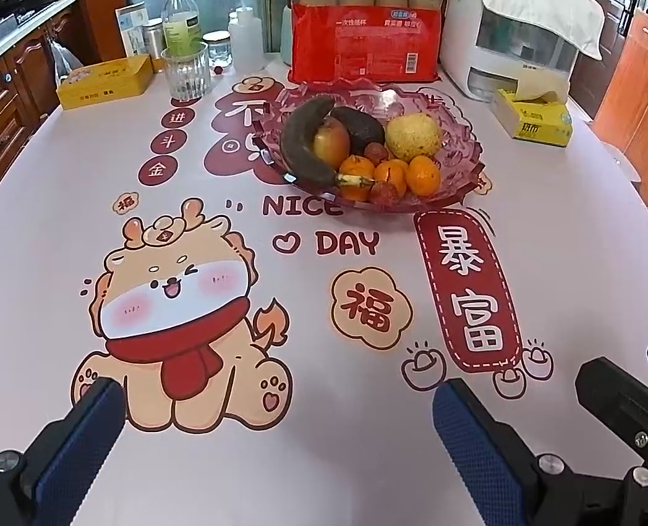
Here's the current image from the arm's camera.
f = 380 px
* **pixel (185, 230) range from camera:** 40.7 cm
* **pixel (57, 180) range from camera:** 45.3 cm
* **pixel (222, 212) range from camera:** 42.7 cm
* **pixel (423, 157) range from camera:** 43.8 cm
